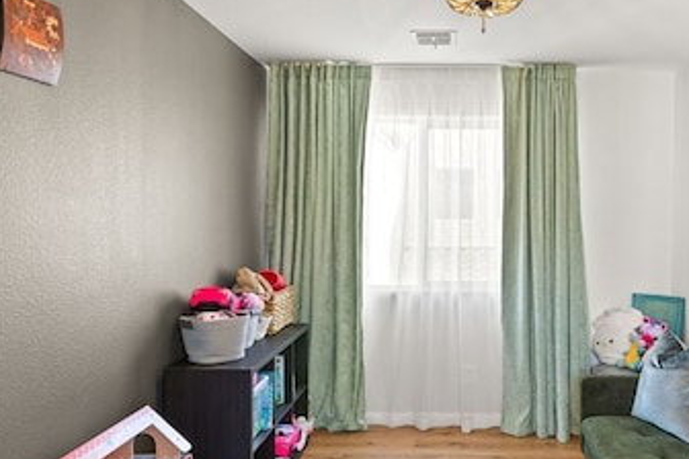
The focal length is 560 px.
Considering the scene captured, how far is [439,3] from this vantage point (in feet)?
8.98

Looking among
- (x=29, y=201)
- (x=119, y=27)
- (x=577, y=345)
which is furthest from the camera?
(x=577, y=345)

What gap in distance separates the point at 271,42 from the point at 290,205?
1.06 m

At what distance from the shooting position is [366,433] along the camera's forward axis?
3924 mm

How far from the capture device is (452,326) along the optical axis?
391 cm

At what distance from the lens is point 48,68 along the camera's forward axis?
6.64ft

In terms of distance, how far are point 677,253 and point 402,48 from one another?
2.34 meters

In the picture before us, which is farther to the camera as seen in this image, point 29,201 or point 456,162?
point 456,162

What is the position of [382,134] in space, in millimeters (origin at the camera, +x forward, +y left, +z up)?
(3972, -293, 669)

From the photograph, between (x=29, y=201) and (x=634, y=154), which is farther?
(x=634, y=154)

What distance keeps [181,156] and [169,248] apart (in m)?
0.47

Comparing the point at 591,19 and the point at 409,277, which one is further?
the point at 409,277

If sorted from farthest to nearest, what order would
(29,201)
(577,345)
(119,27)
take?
(577,345) → (119,27) → (29,201)

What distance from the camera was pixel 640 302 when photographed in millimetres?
3621

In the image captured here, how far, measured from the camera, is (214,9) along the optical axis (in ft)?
10.1

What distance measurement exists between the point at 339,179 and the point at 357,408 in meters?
1.60

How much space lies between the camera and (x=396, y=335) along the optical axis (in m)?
4.00

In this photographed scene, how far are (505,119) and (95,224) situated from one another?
2.58m

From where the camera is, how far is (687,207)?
3.41 m

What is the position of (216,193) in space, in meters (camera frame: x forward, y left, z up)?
(3.43, 0.70, 0.20)

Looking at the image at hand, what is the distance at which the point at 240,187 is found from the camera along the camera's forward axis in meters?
3.79

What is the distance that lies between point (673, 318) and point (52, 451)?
345 centimetres

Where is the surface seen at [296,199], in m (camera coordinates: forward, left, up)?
(3.99, 0.30, 0.20)
